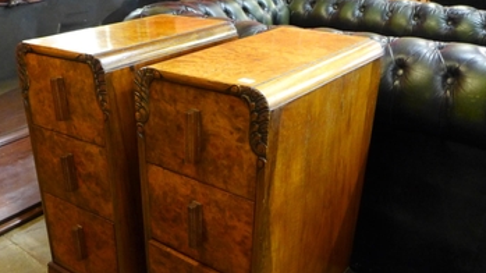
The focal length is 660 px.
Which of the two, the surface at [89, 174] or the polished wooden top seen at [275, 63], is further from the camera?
The surface at [89, 174].
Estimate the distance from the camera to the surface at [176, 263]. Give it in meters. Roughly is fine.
1.5 metres.
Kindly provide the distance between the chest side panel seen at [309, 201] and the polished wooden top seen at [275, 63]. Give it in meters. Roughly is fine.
0.3 metres.
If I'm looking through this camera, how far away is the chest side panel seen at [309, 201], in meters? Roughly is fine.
1.4 metres.
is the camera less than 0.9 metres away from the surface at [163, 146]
No.
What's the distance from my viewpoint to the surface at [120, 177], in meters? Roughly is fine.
1.5 metres.
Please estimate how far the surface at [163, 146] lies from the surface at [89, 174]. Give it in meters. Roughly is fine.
0.3 metres.
